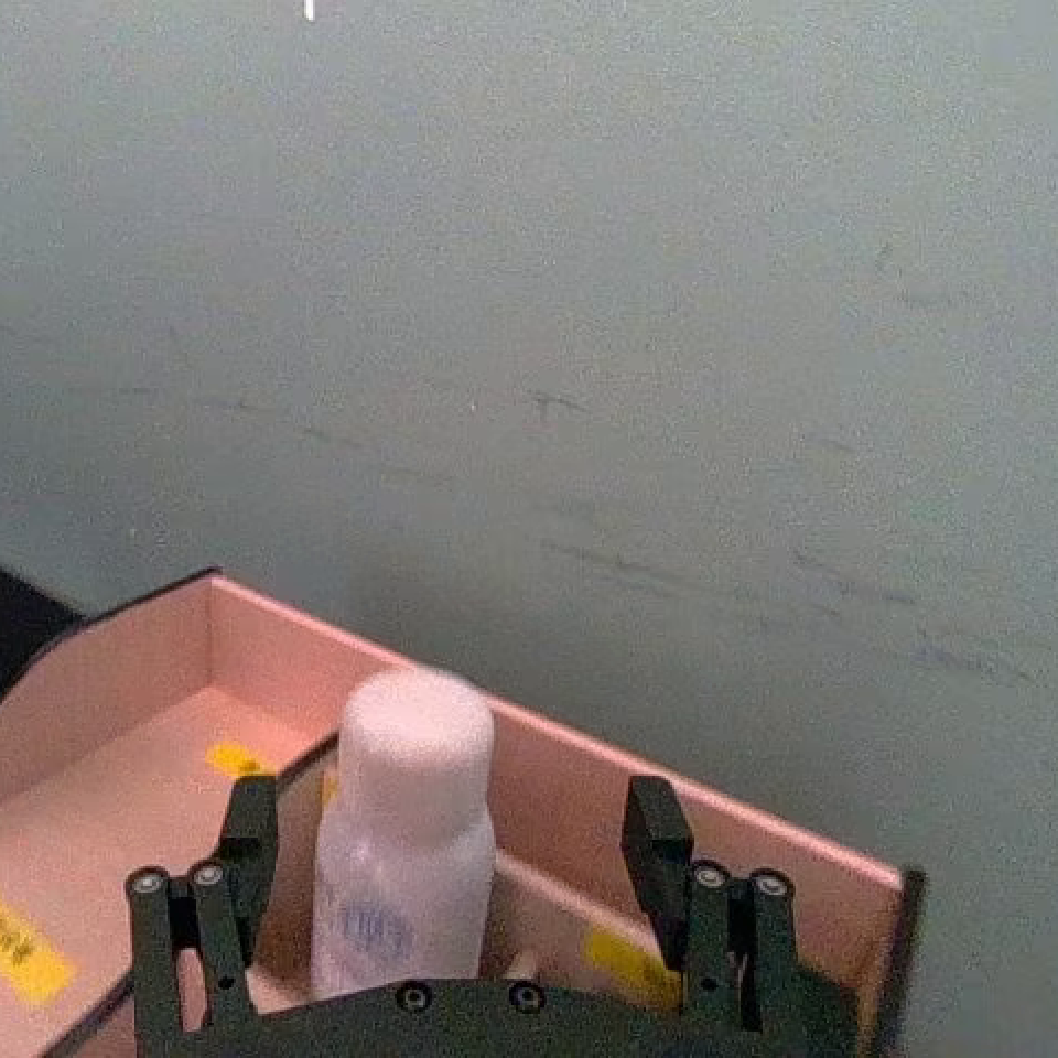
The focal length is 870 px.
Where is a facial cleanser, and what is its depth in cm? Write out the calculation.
Pixel: (406, 851)
Edges: (319, 832), (495, 838)
Size in the image = sqrt((495 - 319)^2 + (838 - 832)^2) = 176 px
Physical size ≈ 4.2 cm
Depth = focal length * physical size / size in the image = 870 * 4.2 / 176 = 20.8 cm
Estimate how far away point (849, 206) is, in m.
0.264
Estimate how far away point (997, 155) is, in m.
0.239
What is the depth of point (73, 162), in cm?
47.3
